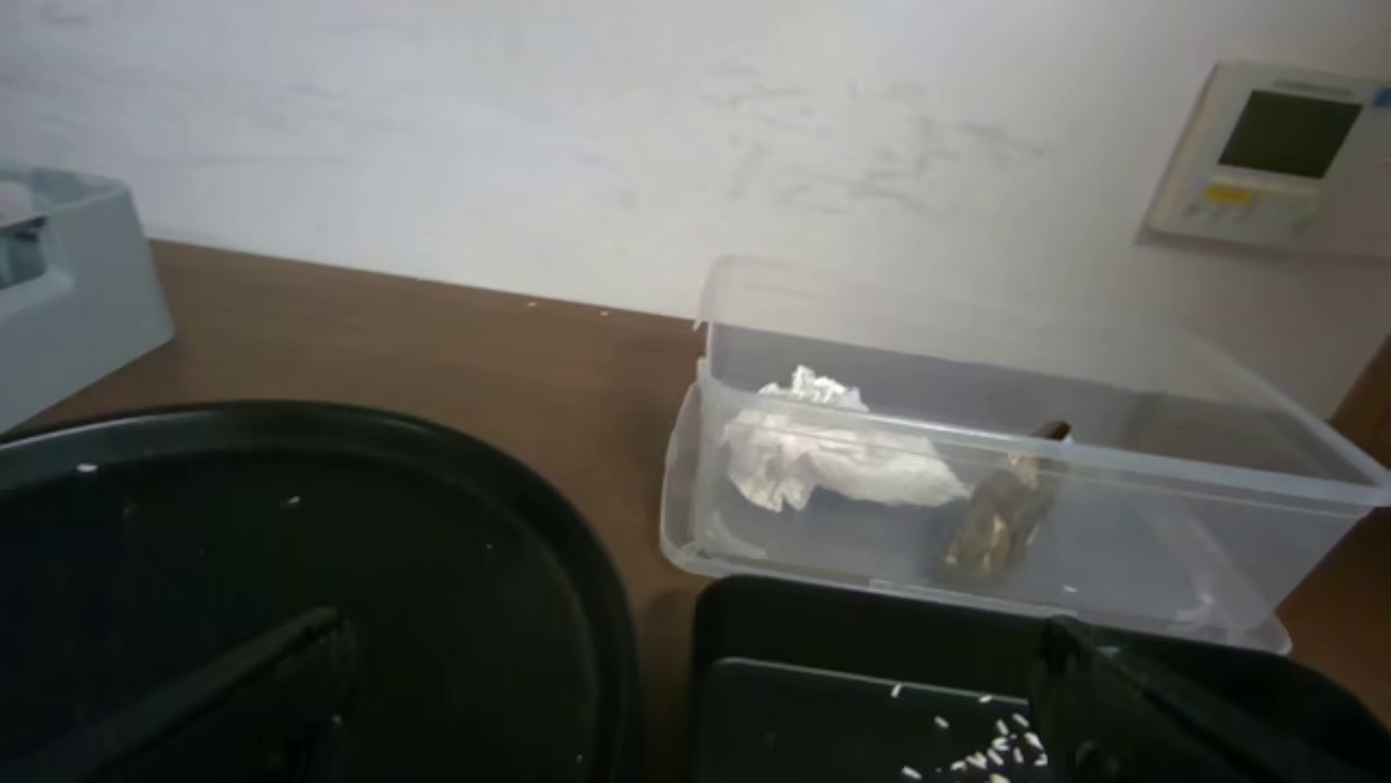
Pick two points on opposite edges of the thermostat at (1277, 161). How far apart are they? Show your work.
Actual size: about 13.0 cm
Edge pixels: (1266, 247), (1290, 68)
Size in the image = sqrt((1290 - 1266)^2 + (247 - 68)^2) = 181 px
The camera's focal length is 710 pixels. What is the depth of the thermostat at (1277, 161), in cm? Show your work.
Depth = focal length * actual size / size in the image = 710 * 13.0 / 181 = 51.0 cm
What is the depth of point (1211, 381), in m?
0.425
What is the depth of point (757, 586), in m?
0.290
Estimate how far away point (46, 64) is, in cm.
57.3
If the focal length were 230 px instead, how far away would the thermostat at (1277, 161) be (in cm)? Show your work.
Depth = focal length * actual size / size in the image = 230 * 13.0 / 181 = 16.5 cm
